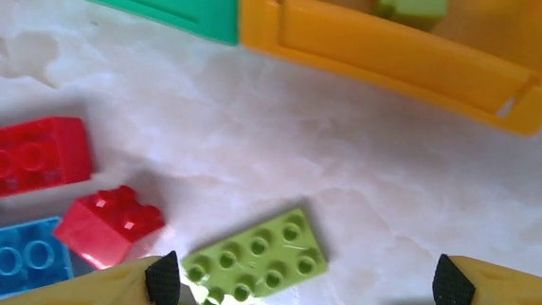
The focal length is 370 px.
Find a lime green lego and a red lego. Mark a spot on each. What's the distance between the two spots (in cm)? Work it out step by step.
Lime green lego: pixel (277, 255), depth ≈ 17.0 cm
Red lego: pixel (101, 226), depth ≈ 15.5 cm
Offset across the image ≈ 7.4 cm
Depth offset = 17.0 − 15.5 = 1.5 cm
Straight-line distance = √(offset across the image² + depth offset²) = √(7.4² + 1.5²) = 7.6 cm
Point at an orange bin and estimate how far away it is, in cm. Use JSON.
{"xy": [516, 48], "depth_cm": 15.5}
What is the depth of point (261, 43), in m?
0.14
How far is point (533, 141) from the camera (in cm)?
16.9
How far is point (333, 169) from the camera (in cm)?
17.8
